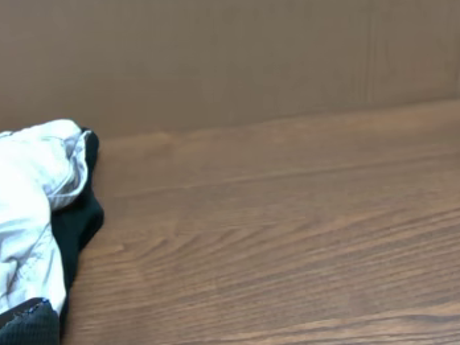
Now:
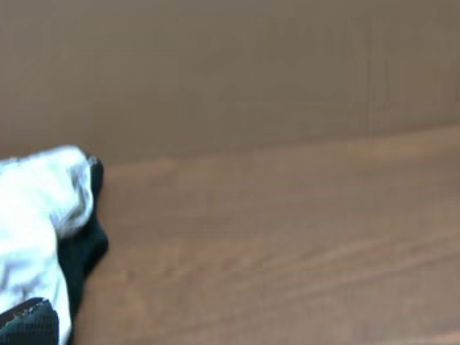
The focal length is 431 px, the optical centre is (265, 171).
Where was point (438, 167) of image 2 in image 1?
[437, 140]
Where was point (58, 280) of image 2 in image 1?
[53, 251]
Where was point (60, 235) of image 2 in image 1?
[53, 206]
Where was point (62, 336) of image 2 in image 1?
[59, 309]
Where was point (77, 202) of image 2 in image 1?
[71, 174]
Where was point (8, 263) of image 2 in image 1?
[1, 234]
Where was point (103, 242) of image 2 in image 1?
[99, 214]
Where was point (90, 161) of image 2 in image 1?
[85, 135]
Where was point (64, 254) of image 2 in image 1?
[58, 224]
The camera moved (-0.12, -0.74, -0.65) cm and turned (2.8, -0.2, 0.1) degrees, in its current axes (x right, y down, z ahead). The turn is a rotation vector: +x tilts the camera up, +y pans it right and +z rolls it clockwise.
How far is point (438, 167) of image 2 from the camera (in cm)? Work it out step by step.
Match in image 1: (437, 140)
Lens distortion: small
Without the rotation = (437, 140) rotated by (-2.8, 0.2, -0.1) degrees = (438, 161)
Shift in y = 161 − 167 = -6 px, too small to triangulate
Depth by eye ≈ 54.7 cm
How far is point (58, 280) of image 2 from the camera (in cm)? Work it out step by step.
Match in image 1: (53, 251)
Lens distortion: small
Without the rotation = (53, 251) rotated by (-2.8, 0.2, -0.1) degrees = (53, 273)
Shift in y = 273 − 280 = -7 px, too small to triangulate
Depth by eye ≈ 30.8 cm
